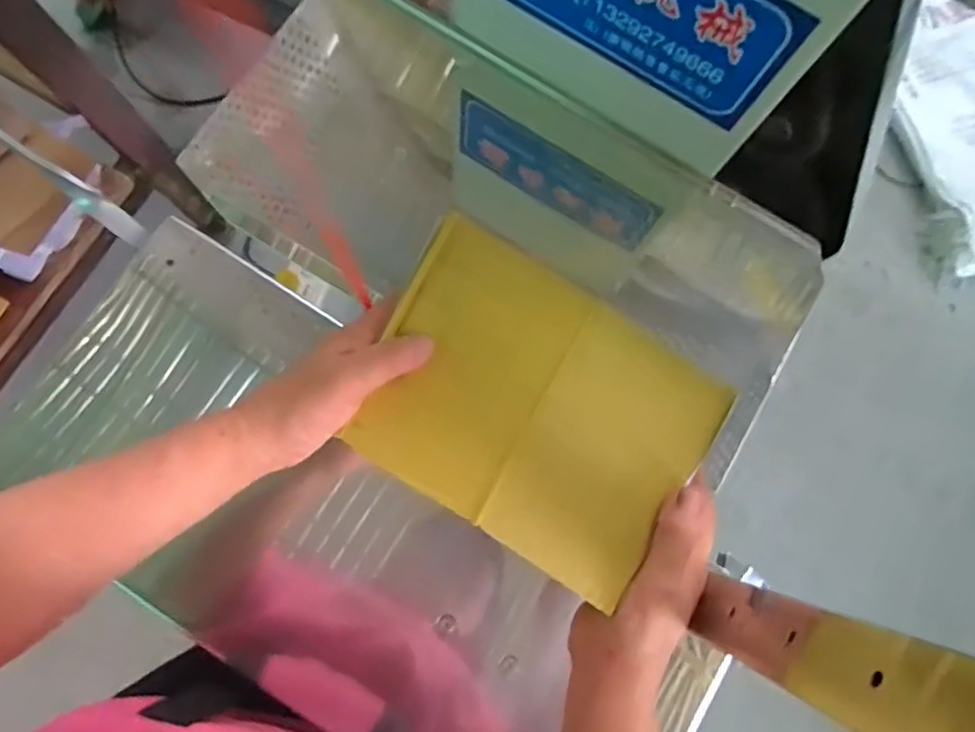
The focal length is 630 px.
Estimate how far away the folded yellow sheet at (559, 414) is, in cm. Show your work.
Edges: (398, 304), (685, 485)
Physical size ≈ 20.9 cm
Size in pixels = √((685 − 398)² + (485 − 304)²) = 339 px
Depth = focal length × physical size / size in pixels = 630 × 20.9 / 339 = 38.8 cm
